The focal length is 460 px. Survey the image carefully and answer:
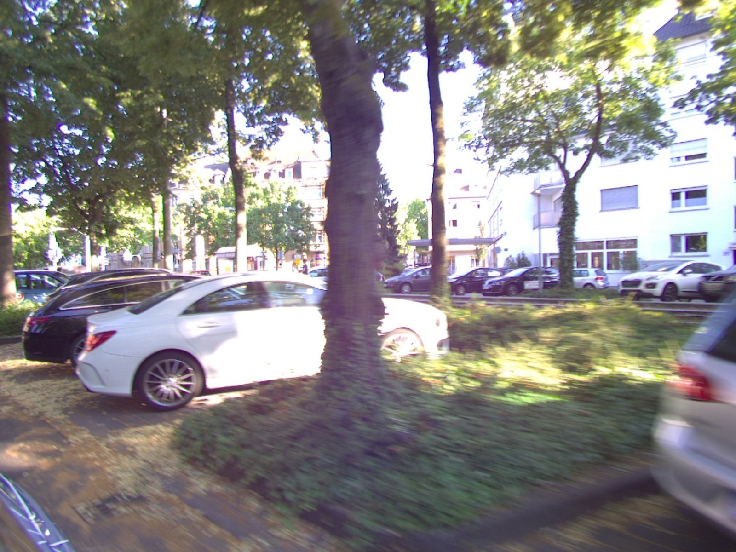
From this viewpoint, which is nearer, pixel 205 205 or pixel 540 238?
pixel 540 238

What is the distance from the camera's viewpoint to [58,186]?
21190mm

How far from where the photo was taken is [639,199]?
28862mm

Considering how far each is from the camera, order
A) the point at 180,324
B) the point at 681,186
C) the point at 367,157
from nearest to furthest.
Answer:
the point at 367,157, the point at 180,324, the point at 681,186

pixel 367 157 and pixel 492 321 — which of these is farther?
pixel 492 321

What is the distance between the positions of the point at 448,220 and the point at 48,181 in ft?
207

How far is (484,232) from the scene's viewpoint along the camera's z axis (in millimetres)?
67472

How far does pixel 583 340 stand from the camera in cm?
478

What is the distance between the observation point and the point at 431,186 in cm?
7611

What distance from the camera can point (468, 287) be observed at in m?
21.5

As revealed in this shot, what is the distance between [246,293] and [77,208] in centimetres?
2030

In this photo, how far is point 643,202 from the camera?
28.7m

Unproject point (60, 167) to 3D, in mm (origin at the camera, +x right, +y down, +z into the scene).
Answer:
(-15427, -5302, 23651)

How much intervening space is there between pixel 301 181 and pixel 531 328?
74.1 m

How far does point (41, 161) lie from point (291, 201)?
4384 cm

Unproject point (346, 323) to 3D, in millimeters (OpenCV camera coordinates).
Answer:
(-251, 559, 5543)

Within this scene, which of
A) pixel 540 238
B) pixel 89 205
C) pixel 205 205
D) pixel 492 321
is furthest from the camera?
pixel 205 205

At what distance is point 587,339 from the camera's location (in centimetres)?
501

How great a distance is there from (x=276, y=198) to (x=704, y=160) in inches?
1901

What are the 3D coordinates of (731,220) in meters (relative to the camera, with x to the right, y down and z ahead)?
(20.88, -3.09, 25.54)

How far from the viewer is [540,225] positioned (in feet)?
57.6

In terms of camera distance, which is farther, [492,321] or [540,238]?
[540,238]

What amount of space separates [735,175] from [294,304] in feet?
99.7
